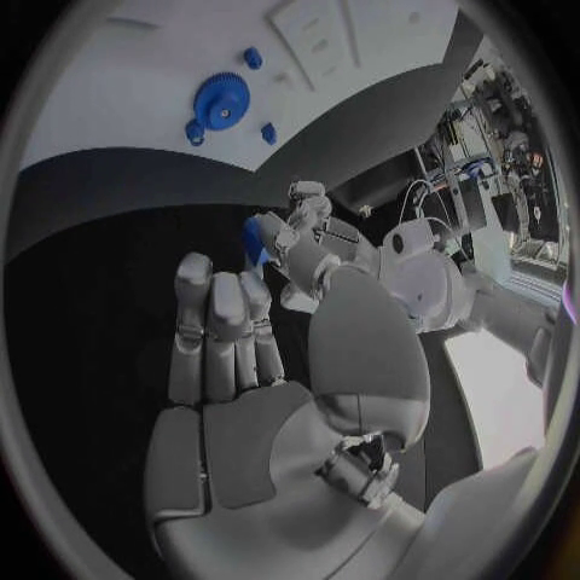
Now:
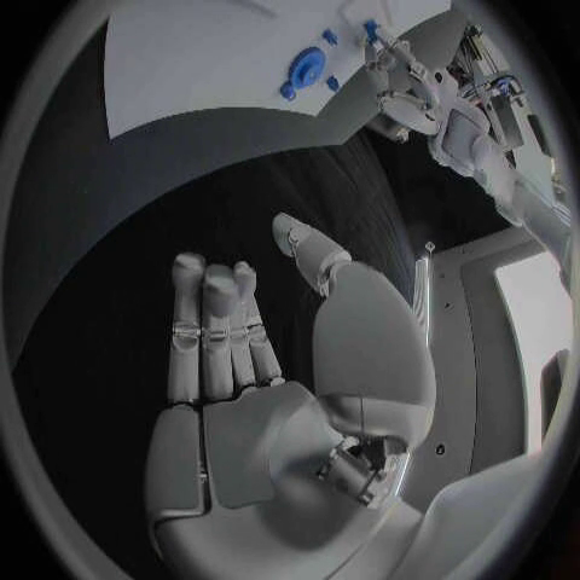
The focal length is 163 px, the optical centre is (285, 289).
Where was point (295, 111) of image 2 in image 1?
[222, 161]
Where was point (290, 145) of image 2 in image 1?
[226, 200]
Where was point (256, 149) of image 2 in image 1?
[176, 197]
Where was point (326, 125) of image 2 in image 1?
[274, 185]
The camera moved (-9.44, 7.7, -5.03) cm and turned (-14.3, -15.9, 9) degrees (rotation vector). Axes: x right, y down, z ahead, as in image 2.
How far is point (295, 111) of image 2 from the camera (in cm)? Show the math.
Same point in image 1: (222, 161)
Lens distortion: too large to triangulate
Depth by eye: about 25.8 cm
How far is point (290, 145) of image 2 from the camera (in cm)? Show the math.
Same point in image 1: (226, 200)
Lens distortion: too large to triangulate
Depth by eye: about 39.7 cm
